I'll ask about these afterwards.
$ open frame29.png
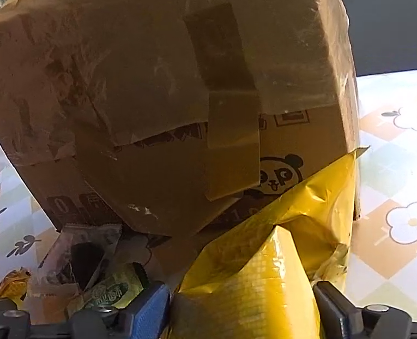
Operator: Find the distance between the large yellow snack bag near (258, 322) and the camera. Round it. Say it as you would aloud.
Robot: Ten centimetres
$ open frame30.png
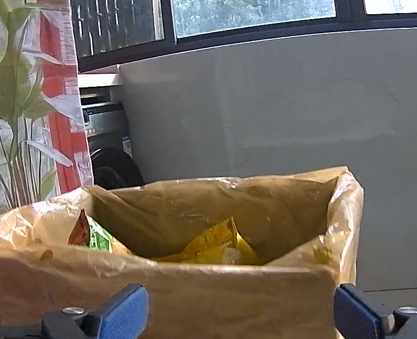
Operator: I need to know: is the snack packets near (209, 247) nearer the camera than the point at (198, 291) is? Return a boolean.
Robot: False
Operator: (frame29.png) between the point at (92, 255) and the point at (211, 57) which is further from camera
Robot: The point at (92, 255)
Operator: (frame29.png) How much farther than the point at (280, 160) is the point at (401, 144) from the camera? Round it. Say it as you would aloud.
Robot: Seven centimetres
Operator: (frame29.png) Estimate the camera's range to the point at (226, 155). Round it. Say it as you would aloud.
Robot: Twenty-three centimetres
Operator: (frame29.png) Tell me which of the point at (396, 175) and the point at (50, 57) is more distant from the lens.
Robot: The point at (396, 175)
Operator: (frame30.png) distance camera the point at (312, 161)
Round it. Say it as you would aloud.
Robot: One hundred forty-one centimetres
